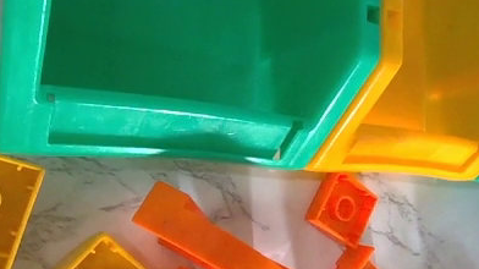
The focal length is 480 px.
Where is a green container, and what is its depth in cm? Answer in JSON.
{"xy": [191, 6], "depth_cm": 22.0}
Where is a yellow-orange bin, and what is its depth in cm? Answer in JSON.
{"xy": [460, 82], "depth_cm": 28.2}
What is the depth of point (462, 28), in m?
0.284
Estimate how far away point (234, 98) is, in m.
0.230
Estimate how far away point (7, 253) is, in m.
0.159
